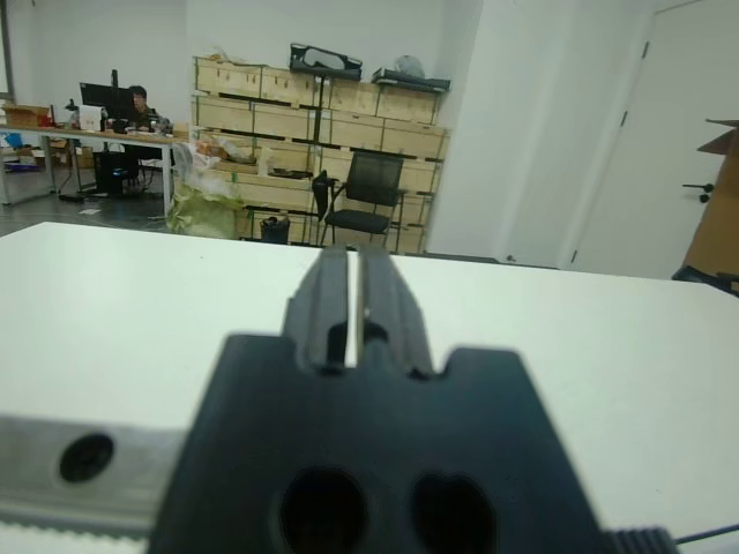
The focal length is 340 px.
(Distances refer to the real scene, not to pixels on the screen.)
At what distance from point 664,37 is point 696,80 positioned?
1.577 feet

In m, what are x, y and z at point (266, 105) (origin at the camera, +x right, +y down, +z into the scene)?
(-0.648, -1.353, 2.661)

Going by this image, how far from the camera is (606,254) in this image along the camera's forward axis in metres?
2.56

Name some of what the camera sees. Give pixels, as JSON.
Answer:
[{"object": "person", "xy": [136, 100]}]

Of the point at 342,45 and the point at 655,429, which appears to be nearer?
the point at 655,429

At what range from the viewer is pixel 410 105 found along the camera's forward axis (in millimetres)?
2865

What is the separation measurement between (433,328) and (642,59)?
3.28 metres

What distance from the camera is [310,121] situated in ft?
9.00

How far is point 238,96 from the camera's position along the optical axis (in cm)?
261.8

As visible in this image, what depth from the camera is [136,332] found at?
341 millimetres

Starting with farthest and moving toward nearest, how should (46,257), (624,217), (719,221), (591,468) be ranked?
(624,217), (719,221), (46,257), (591,468)

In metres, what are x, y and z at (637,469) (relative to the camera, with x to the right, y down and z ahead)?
(0.218, 0.144, 0.251)

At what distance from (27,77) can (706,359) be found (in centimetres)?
576.4

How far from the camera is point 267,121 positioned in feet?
8.88

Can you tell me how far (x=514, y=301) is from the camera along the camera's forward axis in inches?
19.75

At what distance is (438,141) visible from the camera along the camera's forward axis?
9.064 feet

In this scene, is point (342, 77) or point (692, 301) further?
point (342, 77)

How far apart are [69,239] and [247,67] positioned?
8.302ft
